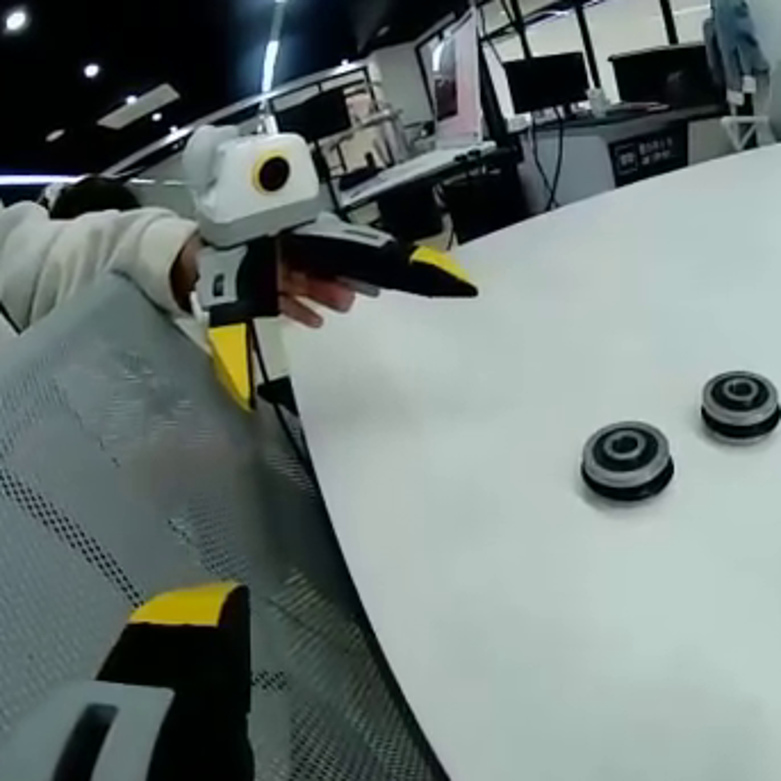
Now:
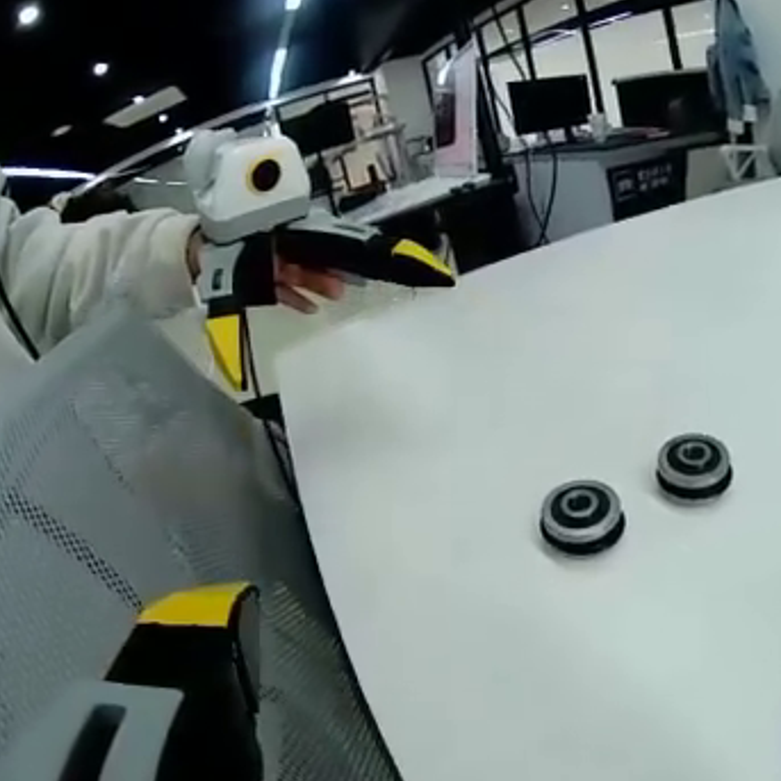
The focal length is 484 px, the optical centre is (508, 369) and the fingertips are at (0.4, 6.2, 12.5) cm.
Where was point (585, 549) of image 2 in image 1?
[630, 495]
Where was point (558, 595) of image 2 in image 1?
[603, 546]
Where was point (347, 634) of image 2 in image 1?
[371, 611]
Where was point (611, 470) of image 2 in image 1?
[654, 411]
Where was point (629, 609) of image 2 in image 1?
[685, 557]
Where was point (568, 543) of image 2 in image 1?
[612, 488]
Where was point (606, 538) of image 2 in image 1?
[653, 483]
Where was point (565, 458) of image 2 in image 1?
[601, 405]
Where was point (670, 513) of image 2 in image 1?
[718, 453]
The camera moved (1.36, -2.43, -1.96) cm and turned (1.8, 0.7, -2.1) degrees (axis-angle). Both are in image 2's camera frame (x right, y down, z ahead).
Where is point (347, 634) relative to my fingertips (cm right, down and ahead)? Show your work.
Same point in image 1: (371, 611)
Lens distortion: too large to triangulate
Depth ≈ 21.7 cm
Right of the camera ≈ -8.5 cm
Down from the camera ≈ 13.9 cm
Offset = (right, down, depth) − fingertips = (-8.5, 13.9, 21.7) − (0.4, 6.2, 12.5) = (-8.9, 7.7, 9.2) cm
Between the fingers? no
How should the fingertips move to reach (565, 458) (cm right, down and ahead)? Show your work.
Same point in image 1: (601, 405)
Lens distortion: small
With the camera's turn undone = (601, 405) rotated by (-1.8, -0.7, 2.1) degrees = (593, 424)
Shift in y = 424 − 458 = -34 px
Pixels from centre = 424 − 369 = 55 px
Depth = (focal length × move down − pixels from centre × move ahead) / shift = (484 × (-2.43) − 55 × (-1.96)) / (-34) = (-1176.12 − (-107.8)) / (-34) = -1068.32 / (-34) = 31.4 cm
Right of the camera = (x − centre x) × depth / focal length = (565 − 508) × 31.4 / 484 = 3.7 cm
Down from the camera = (y − centre y) × depth / focal length = (458 − 369) × 31.4 / 484 = 5.8 cm
Offset = (right, down, depth) − fingertips = (3.7, 5.8, 31.4) − (0.4, 6.2, 12.5) = (3.3, -0.4, 18.9) cm
Between the fingers? no
